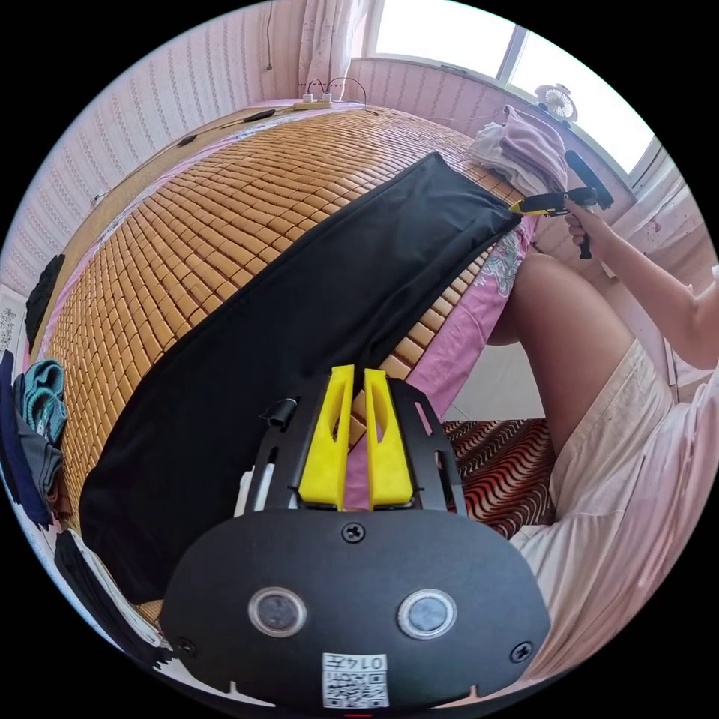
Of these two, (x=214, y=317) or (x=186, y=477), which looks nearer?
(x=186, y=477)

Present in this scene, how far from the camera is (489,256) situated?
29.0cm

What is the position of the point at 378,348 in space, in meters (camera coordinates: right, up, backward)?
(0.019, 0.012, -0.219)

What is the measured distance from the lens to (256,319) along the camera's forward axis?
8.35 inches

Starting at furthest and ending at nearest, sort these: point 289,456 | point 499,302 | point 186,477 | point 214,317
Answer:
1. point 499,302
2. point 214,317
3. point 186,477
4. point 289,456

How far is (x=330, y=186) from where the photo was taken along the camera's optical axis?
31.2 centimetres

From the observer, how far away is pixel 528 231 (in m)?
0.366

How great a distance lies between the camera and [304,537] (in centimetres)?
4.2

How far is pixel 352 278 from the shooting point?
236 mm

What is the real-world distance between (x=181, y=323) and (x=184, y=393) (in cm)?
10.4

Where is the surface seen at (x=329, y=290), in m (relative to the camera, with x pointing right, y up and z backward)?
(-0.034, 0.077, -0.229)

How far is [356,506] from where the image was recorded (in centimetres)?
18.9

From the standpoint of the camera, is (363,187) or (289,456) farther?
(363,187)

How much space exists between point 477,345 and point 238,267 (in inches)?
13.63

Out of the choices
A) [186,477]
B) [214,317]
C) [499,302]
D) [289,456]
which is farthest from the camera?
[499,302]

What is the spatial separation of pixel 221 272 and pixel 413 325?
26.9cm

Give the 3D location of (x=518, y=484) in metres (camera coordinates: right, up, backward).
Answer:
(0.249, -0.193, -0.237)

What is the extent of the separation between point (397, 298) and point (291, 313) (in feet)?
0.390

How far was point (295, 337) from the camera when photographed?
0.688ft

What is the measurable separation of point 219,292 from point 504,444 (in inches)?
22.72

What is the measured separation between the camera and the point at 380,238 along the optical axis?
25.8 cm

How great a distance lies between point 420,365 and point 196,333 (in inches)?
10.02

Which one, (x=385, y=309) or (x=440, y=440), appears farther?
(x=385, y=309)
